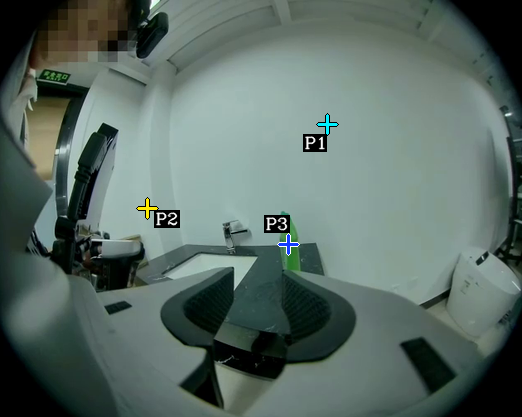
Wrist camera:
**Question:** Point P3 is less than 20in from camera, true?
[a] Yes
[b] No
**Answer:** [a] Yes

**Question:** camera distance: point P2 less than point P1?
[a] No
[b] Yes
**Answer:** [a] No

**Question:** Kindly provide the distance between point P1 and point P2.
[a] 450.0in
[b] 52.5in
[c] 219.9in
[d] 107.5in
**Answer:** [b] 52.5in

